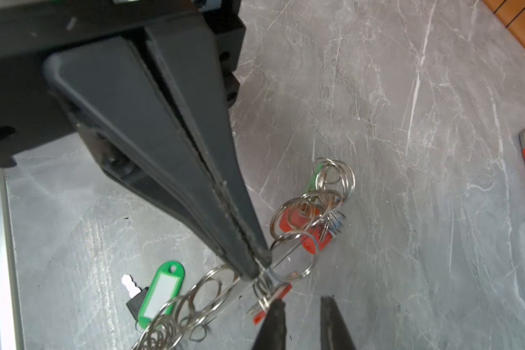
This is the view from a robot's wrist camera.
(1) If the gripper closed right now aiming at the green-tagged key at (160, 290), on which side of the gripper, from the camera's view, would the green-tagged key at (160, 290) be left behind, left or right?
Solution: Left
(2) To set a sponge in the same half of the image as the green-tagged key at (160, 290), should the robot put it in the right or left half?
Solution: Left
